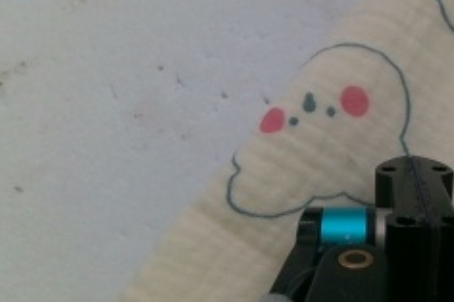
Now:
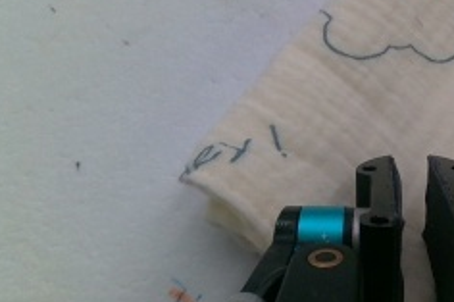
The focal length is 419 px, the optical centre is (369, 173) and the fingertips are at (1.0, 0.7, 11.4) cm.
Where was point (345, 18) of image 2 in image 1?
[256, 170]
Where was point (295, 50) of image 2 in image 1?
[192, 213]
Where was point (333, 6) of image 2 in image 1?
[245, 153]
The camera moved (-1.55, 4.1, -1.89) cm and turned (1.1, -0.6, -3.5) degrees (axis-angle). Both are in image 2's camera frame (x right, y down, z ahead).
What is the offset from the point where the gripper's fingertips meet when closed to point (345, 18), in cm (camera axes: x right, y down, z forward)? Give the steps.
Match in image 1: (256, 170)
Lens distortion: small
With the camera's turn undone = (256, 170) rotated by (-1.1, 0.6, 3.5) degrees = (261, 171)
Parallax in y = 171 - 18 = 153 px
Pixels from centre = 171 - 173 = -2 px
Depth = (focal length × move down - pixels from centre × move ahead) / parallax = (419 × 4.1 - (-2) × (-1.89)) / 153 = (1717.9 - 3.78) / 153 = 1714.12 / 153 = 11.2 cm
Right of the camera = (x - centre x) × depth / focal length = (345 - 369) × 11.2 / 419 = -0.6 cm
Down from the camera = (y - centre y) × depth / focal length = (18 - 173) × 11.2 / 419 = -4.1 cm
From the fingertips = (right, down, depth) - fingertips = (-0.6, -4.1, 11.2) - (1.0, 0.7, 11.4) = (-1.6, -4.8, -0.2) cm
Is that point where the fingertips would close? no
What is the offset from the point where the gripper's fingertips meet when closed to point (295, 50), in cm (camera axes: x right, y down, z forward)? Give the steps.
Match in image 1: (192, 213)
Lens distortion: small
With the camera's turn undone = (192, 213) rotated by (-1.1, 0.6, 3.5) degrees = (194, 210)
Parallax in y = 210 - 50 = 160 px
Pixels from centre = 210 - 173 = 37 px
Depth = (focal length × move down - pixels from centre × move ahead) / parallax = (419 × 4.1 - 37 × (-1.89)) / 160 = (1717.9 - (-69.93)) / 160 = 1787.83 / 160 = 11.2 cm
Right of the camera = (x - centre x) × depth / focal length = (295 - 369) × 11.2 / 419 = -2.0 cm
Down from the camera = (y - centre y) × depth / focal length = (50 - 173) × 11.2 / 419 = -3.3 cm
From the fingertips = (right, down, depth) - fingertips = (-2.0, -3.3, 11.2) - (1.0, 0.7, 11.4) = (-3.0, -4.0, -0.2) cm
Is that point where the fingertips would close? no
